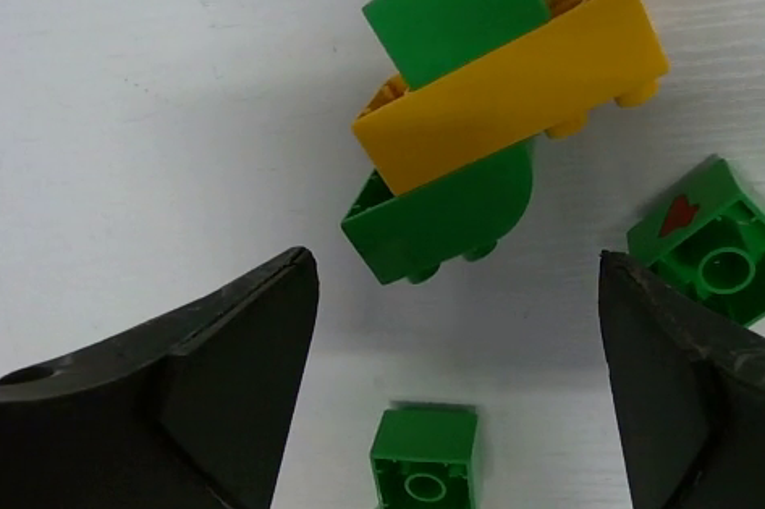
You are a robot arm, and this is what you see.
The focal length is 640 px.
Project the centers of the yellow brick at (595, 54) and the dark green lego at (710, 239) onto the image's horizontal axis. Which end of the resulting interval, right or left, comes from the dark green lego at (710, 239)?
=> right
To put the dark green lego at (710, 239) at the image centre by sliding the object itself, should it move right or left?
=> left
Which way, left or right, is the correct direction to pan the camera to centre the yellow brick at (595, 54)?
=> right
